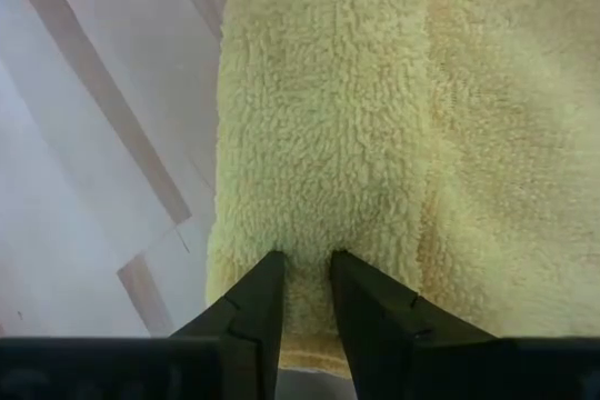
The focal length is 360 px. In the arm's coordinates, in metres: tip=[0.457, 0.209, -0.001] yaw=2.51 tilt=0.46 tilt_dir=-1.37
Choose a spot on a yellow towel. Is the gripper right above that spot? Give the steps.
Yellow towel: pixel (423, 139)
Where the gripper would land: (307, 263)
Offset right in the picture ≈ 0.032 m
Offset up in the picture ≈ 0.037 m
Picture right, in the arm's axes = (cos(yaw), sin(yaw)) = (cos(2.51), sin(2.51)) = (-0.807, 0.590)
Picture up, in the arm's axes = (-sin(yaw), cos(yaw)) = (-0.590, -0.807)
Move = offset right × picture right + offset up × picture up = 0.032 × (-0.807, 0.590) + 0.037 × (-0.590, -0.807) = (-0.048, -0.011) m
Target = tip + move = (0.457, 0.209) + (-0.048, -0.011) = (0.409, 0.198) m
Length of the move = √((-0.048)² + (-0.011)²) = 0.049 m
Lined up (within 0.02 m)? 0.049 ≥ 0.02, so no
